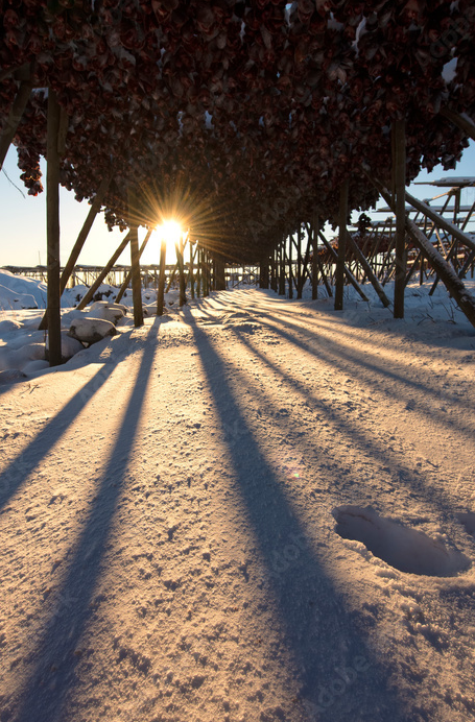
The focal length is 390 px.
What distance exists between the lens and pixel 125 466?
1676 millimetres

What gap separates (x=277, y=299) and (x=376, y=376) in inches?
440

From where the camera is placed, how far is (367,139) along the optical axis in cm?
512

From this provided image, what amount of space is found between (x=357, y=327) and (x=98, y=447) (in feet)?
13.5

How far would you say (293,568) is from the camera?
1115 millimetres

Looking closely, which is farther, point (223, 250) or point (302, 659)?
point (223, 250)

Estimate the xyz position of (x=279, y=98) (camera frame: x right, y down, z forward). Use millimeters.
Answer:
(453, -2899, 4198)

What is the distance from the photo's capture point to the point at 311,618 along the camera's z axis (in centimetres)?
96

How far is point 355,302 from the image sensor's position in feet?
28.8

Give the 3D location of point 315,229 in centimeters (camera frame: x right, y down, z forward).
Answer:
(195, -333, 970)

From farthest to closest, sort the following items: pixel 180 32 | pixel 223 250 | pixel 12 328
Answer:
pixel 223 250, pixel 12 328, pixel 180 32

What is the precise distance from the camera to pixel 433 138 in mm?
4826

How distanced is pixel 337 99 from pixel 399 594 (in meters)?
4.75

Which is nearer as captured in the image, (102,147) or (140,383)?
(140,383)

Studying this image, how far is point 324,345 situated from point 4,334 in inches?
213

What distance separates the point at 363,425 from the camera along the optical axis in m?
2.03

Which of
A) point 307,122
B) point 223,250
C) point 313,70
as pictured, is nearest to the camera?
point 313,70

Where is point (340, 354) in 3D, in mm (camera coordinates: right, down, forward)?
(956, -69, 3638)

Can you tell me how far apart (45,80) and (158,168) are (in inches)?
130

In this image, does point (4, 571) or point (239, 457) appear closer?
point (4, 571)

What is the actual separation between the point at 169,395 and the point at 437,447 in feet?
5.30

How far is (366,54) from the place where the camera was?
3.22 meters

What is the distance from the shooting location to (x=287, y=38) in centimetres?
303
